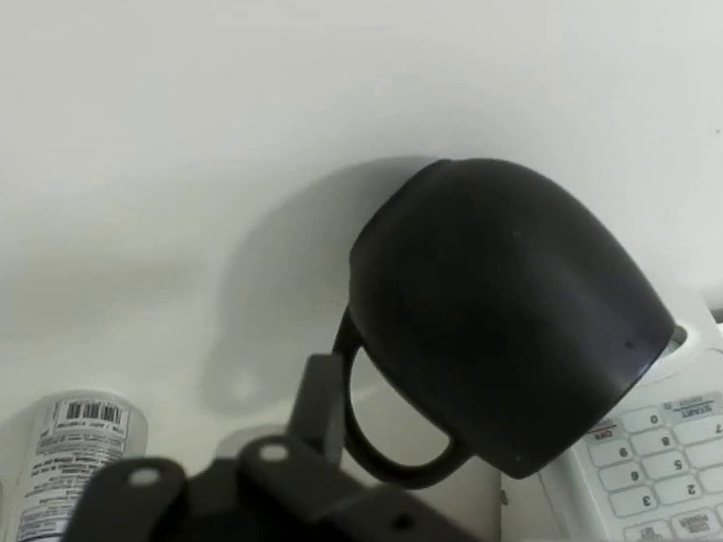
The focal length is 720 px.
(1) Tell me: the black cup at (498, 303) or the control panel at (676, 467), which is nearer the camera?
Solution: The black cup is in front.
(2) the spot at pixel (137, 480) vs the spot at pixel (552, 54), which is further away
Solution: Looks like the spot at pixel (552, 54).
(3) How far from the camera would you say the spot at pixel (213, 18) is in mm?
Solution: About 259 millimetres.
